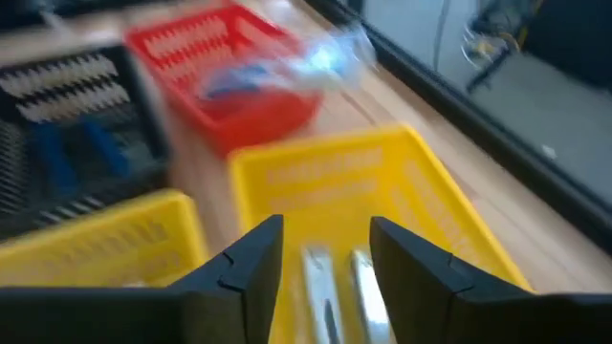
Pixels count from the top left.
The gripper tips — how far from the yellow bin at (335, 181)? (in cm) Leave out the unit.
9.7

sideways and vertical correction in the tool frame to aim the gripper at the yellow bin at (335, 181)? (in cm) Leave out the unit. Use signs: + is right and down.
[1.0, 2.1]

